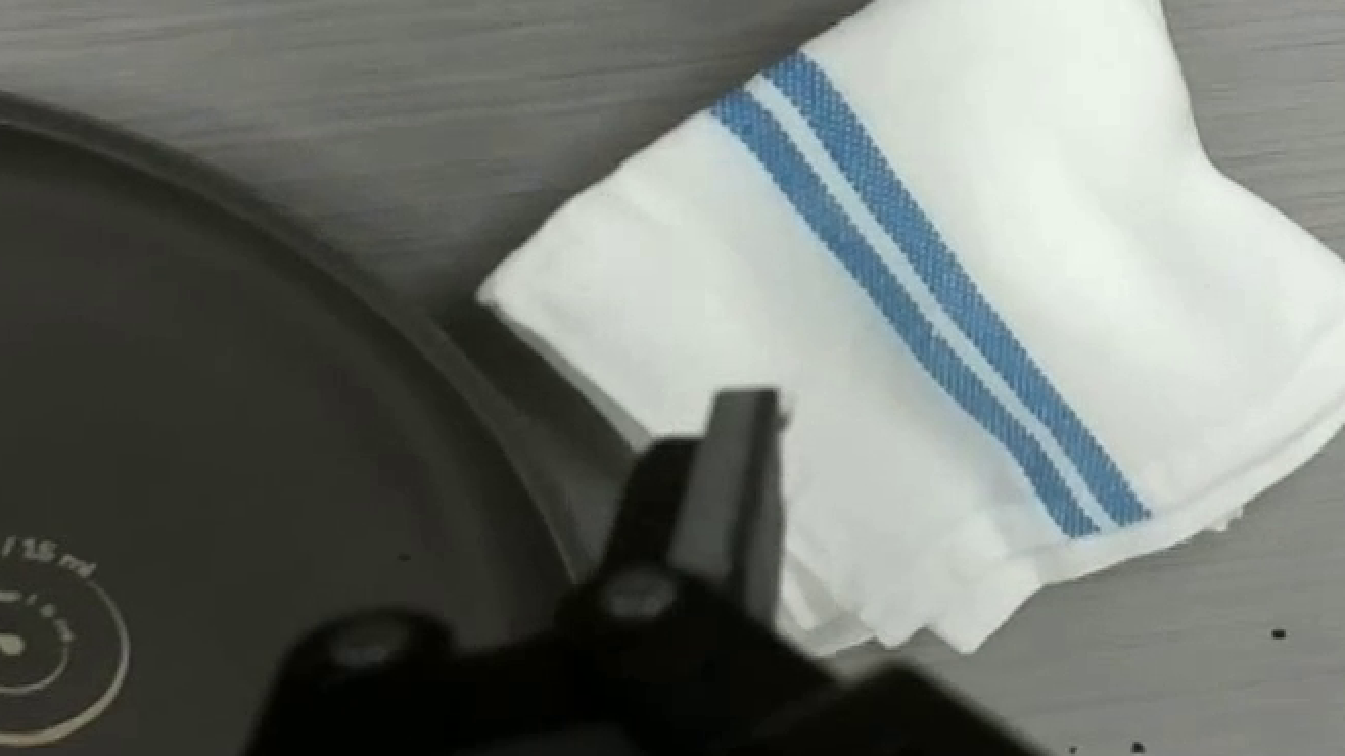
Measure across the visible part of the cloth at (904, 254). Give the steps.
Physical size ≈ 15.2 cm
Endpoints: (764, 71), (1135, 554)
Size in pixels = √((1135 − 764)² + (554 − 71)²) = 609 px
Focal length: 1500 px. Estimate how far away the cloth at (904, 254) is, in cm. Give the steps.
Depth = focal length × physical size / size in pixels = 1500 × 15.2 / 609 = 37.4 cm
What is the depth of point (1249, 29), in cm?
36.8
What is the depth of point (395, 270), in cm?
36.4
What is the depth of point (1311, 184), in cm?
38.2
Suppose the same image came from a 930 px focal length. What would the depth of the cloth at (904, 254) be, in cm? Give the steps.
Depth = focal length × physical size / size in pixels = 930 × 15.2 / 609 = 23.2 cm
